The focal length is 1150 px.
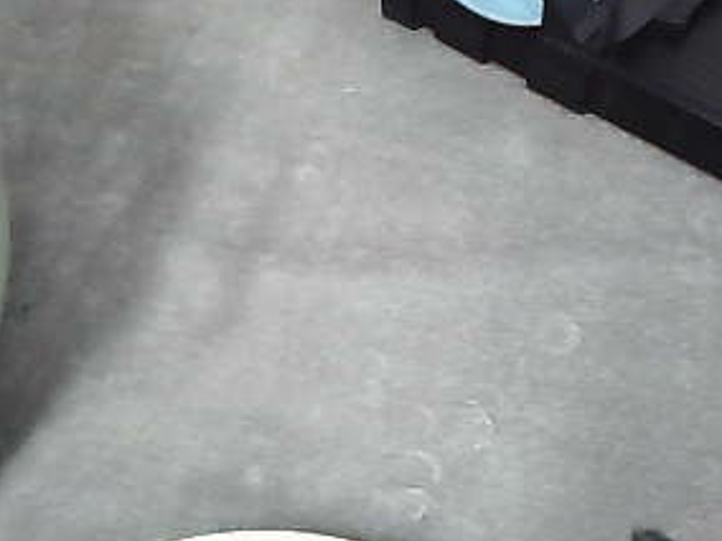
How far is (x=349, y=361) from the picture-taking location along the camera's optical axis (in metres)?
0.363

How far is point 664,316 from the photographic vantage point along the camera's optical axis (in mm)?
365

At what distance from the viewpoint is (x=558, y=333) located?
0.364 m

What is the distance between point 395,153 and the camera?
1.353 ft

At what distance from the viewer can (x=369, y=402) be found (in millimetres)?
354

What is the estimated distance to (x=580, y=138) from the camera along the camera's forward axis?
16.13 inches

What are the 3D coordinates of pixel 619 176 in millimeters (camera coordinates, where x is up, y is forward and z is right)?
(32, 398, 86)

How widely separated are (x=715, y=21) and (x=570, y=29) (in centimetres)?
6.3

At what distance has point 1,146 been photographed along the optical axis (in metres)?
0.430

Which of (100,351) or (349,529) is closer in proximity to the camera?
(349,529)

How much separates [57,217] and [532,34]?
0.589 ft

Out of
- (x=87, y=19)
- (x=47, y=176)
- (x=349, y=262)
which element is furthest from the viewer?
(x=87, y=19)

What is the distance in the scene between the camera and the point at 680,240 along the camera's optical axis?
1.249 feet

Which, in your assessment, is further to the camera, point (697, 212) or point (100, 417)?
point (697, 212)

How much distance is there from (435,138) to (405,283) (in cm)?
6.4

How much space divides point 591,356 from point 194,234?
139 millimetres

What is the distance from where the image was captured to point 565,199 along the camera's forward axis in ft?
1.293

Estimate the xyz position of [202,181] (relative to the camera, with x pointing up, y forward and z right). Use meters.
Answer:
(0.032, 0.411, -0.057)

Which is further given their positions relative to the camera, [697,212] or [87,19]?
[87,19]

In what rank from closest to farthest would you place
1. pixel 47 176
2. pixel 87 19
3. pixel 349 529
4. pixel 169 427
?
pixel 349 529, pixel 169 427, pixel 47 176, pixel 87 19

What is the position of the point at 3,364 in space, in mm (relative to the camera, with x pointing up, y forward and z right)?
(-31, 372, -118)

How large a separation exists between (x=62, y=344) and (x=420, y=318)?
0.119 m
